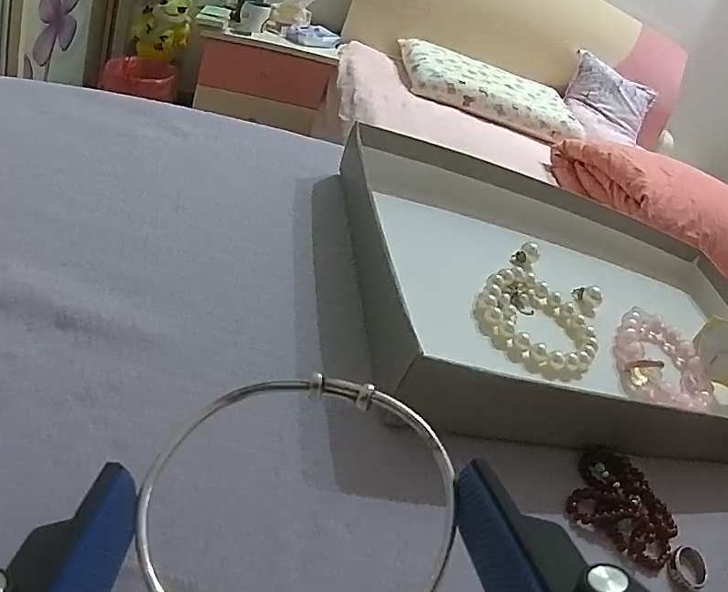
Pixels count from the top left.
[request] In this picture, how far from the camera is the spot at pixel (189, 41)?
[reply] 1762 mm
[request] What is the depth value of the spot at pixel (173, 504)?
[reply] 142 mm
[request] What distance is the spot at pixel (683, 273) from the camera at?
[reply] 419 mm
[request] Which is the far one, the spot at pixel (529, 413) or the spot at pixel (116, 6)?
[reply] the spot at pixel (116, 6)
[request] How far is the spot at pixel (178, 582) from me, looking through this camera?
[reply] 125 mm
